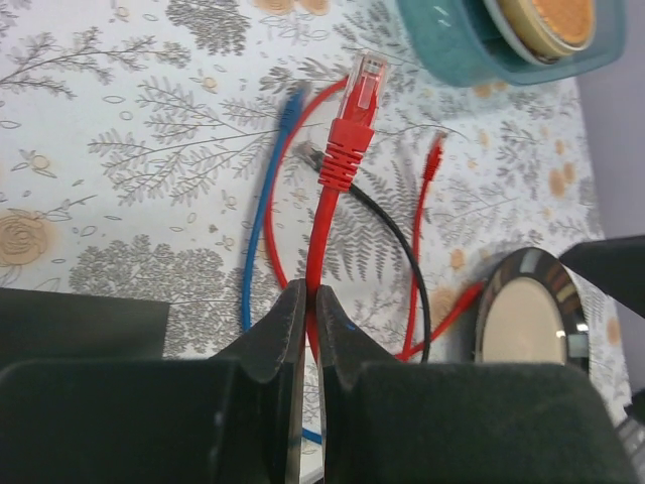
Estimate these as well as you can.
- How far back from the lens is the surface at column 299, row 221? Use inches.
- About 11.8 inches from the camera.
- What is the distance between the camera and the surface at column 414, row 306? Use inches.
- Looks like 13.8 inches.
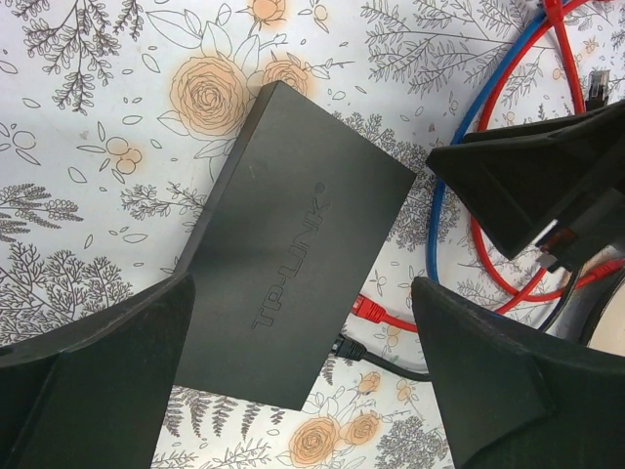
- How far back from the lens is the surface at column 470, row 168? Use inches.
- About 8.6 inches from the camera.
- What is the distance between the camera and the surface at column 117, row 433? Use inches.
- Looks like 3.6 inches.
